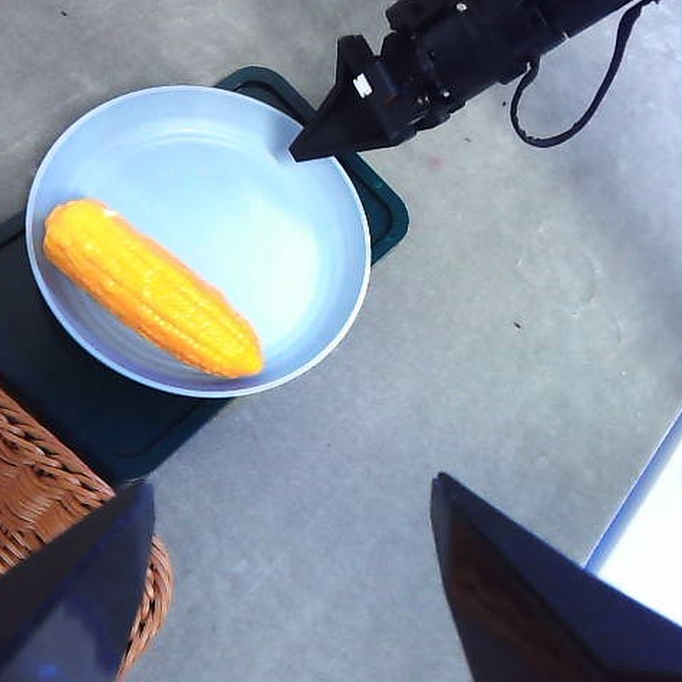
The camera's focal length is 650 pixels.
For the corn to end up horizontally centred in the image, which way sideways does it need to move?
Right

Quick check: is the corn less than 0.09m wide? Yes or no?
Yes

